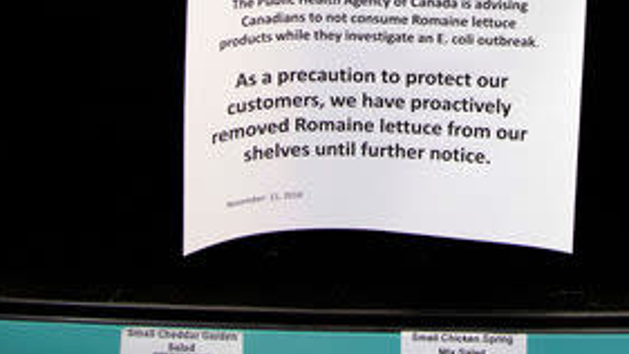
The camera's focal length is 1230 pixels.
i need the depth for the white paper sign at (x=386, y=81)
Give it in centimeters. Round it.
around 87 cm
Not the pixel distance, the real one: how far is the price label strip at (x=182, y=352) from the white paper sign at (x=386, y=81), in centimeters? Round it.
around 24 cm
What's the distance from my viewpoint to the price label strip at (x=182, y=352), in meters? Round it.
around 0.88 m
